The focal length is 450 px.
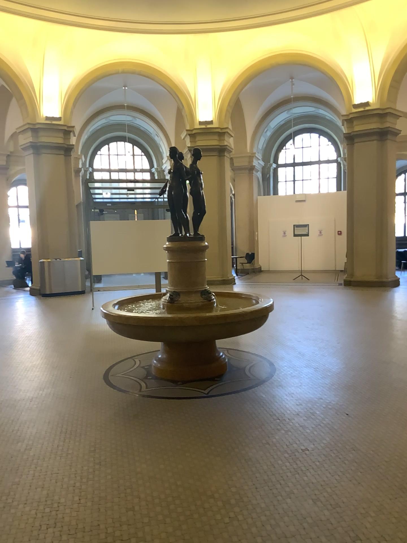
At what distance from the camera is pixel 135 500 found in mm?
2645

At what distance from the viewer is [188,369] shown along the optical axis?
4848mm

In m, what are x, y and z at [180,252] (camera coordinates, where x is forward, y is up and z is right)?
(4.95, 0.14, -0.25)

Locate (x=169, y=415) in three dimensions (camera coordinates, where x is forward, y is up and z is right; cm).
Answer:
(385, -129, -28)

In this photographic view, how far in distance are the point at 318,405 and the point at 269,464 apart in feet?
3.74

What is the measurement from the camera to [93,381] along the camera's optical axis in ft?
15.6

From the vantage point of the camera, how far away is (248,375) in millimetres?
4836

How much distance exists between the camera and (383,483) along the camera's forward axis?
275 cm

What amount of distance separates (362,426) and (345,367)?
1.40 meters

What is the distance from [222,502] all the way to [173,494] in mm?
304

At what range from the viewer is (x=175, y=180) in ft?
16.1

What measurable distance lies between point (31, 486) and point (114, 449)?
2.02 feet

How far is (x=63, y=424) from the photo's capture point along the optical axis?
146 inches

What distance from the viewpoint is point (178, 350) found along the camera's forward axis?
16.0ft

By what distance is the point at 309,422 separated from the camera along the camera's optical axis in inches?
144

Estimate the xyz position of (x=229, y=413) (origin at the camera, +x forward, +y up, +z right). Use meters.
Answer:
(3.87, -1.27, 0.23)
